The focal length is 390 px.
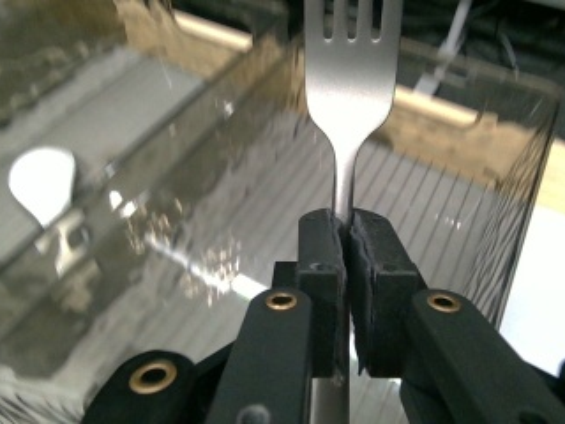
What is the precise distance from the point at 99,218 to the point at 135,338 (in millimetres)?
75

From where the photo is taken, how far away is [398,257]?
0.08 metres

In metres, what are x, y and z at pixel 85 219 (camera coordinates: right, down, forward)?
(-0.086, 0.003, 0.173)

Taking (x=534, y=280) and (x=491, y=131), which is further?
(x=491, y=131)

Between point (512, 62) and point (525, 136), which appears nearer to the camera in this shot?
point (525, 136)

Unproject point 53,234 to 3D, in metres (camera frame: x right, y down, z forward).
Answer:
(-0.095, 0.009, 0.163)

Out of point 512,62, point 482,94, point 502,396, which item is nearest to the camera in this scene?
point 502,396

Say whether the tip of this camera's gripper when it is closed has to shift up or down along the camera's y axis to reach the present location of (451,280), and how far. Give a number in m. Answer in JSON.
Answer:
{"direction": "down", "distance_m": 0.034}

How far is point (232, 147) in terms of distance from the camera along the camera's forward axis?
0.24 m

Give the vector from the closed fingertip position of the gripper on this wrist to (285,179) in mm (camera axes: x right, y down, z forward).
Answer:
(-12, -29, 156)

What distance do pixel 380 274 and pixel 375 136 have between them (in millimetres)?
225

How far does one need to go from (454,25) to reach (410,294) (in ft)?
5.30

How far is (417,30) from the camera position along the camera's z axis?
1.49m

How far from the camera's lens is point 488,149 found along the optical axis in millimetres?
249

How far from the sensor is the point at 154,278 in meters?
0.22

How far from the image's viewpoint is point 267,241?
242 millimetres

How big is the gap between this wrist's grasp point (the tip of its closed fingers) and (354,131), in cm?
3.0

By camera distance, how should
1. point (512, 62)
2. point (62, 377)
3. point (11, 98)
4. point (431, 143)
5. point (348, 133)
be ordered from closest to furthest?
point (348, 133), point (62, 377), point (431, 143), point (11, 98), point (512, 62)

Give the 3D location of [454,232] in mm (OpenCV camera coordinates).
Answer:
(111, 13, 241)

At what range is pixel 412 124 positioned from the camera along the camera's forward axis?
0.27 m

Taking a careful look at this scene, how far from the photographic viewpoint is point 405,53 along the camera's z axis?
0.773ft

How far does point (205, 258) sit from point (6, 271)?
104mm

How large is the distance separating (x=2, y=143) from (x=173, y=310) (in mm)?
199

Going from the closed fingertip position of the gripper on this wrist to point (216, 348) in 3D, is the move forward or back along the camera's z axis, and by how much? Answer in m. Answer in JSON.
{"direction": "forward", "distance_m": 0.096}

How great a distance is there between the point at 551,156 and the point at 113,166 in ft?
1.00

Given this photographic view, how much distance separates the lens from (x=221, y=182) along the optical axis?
0.24 metres

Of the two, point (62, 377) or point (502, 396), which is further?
point (62, 377)
